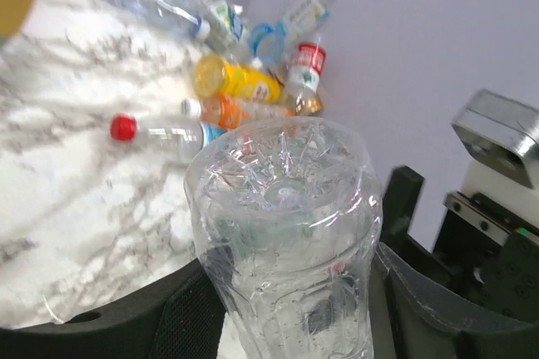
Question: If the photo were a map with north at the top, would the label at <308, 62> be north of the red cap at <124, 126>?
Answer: Yes.

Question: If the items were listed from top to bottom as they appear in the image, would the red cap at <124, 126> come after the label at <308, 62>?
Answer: Yes.

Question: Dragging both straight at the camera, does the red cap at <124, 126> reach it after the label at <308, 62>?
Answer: No.

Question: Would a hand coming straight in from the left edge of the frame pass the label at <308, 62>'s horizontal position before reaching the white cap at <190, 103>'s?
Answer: No.

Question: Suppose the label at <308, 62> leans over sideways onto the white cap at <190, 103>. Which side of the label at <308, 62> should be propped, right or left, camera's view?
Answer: Left.

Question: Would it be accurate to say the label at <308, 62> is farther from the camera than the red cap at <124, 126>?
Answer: Yes.

